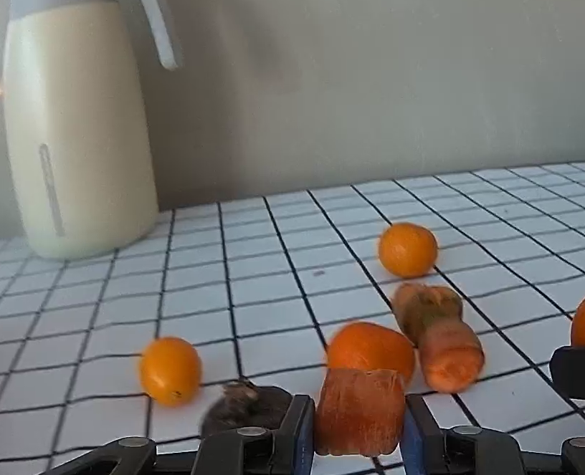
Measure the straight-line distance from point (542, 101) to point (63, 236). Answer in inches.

22.6 in

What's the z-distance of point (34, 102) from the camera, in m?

0.409 m

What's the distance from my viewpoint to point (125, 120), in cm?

45.0 cm

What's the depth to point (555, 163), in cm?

61.6 cm

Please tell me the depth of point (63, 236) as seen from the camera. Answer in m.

0.439 m

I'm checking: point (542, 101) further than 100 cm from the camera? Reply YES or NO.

NO

